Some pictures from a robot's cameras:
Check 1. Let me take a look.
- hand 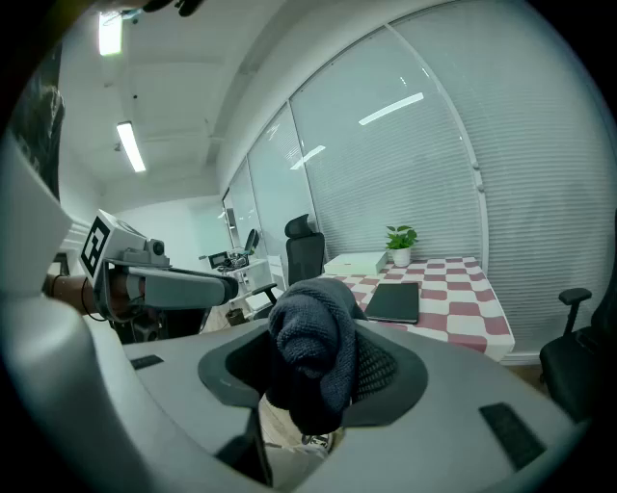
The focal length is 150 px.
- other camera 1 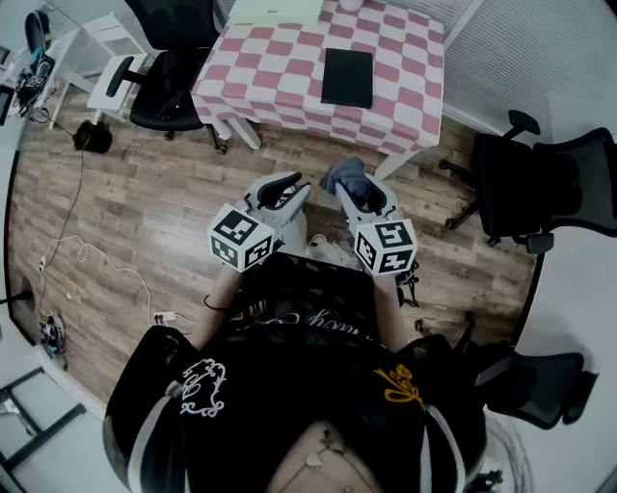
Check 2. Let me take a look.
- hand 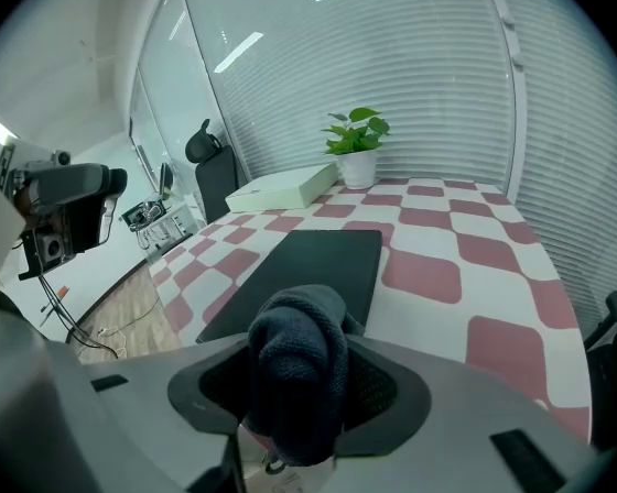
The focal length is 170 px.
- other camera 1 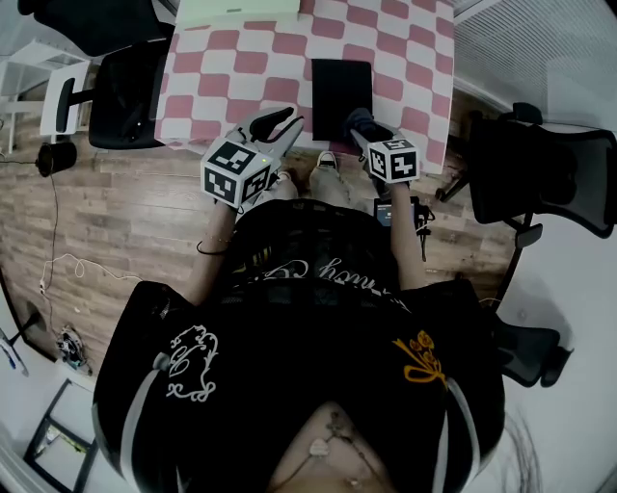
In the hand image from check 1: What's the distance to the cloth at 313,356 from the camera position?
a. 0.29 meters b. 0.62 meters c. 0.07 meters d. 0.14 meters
c
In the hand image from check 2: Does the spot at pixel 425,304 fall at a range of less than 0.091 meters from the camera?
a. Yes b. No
b
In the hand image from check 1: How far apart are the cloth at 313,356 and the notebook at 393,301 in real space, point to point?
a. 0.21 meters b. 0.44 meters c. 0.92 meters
b
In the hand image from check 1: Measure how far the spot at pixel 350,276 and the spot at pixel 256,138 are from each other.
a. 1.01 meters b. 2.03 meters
b
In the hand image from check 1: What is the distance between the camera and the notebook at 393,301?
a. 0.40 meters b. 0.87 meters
a
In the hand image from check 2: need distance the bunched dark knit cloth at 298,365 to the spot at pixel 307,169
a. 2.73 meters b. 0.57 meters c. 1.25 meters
b
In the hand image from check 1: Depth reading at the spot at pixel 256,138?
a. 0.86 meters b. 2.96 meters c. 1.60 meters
c
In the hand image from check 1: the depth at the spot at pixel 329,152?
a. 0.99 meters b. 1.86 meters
a
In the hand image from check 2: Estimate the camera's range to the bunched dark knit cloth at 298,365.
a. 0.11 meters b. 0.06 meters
b
